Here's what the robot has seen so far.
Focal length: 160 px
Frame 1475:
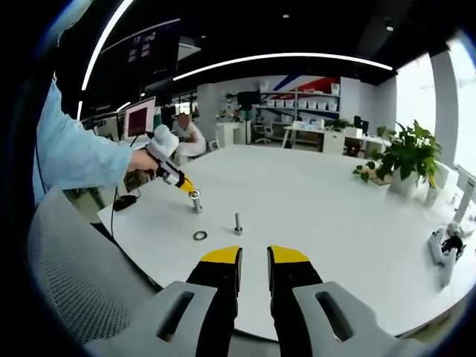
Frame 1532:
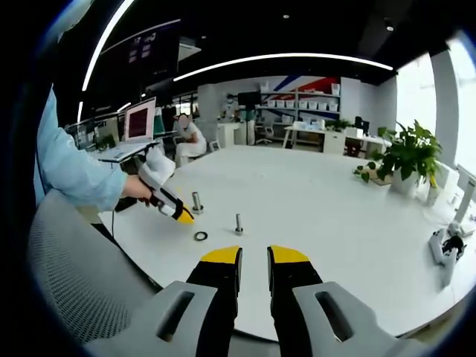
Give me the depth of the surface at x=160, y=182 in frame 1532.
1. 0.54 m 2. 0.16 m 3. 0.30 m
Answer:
3
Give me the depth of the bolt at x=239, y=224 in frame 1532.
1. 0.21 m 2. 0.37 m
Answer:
2
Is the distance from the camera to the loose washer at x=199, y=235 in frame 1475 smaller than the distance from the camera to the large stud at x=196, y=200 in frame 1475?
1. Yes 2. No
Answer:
1
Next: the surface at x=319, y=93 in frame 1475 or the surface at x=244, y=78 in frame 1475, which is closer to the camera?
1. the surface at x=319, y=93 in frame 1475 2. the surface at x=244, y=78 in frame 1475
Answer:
1
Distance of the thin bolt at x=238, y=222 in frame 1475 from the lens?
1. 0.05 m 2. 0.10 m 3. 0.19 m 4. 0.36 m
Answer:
4
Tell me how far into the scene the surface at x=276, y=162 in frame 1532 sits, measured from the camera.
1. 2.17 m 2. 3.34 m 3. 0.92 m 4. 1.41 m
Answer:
3
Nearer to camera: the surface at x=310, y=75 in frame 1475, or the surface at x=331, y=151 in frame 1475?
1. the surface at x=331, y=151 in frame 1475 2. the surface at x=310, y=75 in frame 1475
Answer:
1
